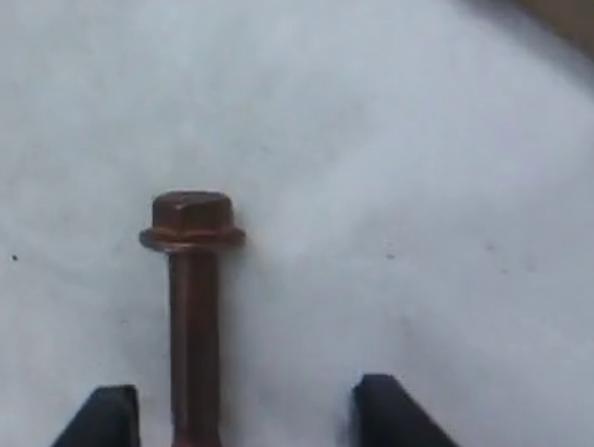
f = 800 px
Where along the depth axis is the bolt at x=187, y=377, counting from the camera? Around 157 millimetres
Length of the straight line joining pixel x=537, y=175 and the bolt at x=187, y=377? Around 79 millimetres
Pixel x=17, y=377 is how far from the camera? Around 162 millimetres
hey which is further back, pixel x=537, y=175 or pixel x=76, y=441 Pixel x=537, y=175
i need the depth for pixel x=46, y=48 Around 154 millimetres
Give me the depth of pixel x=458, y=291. Around 163 millimetres
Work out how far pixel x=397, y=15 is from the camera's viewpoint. Around 158 millimetres
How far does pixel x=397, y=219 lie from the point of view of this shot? Around 161 millimetres
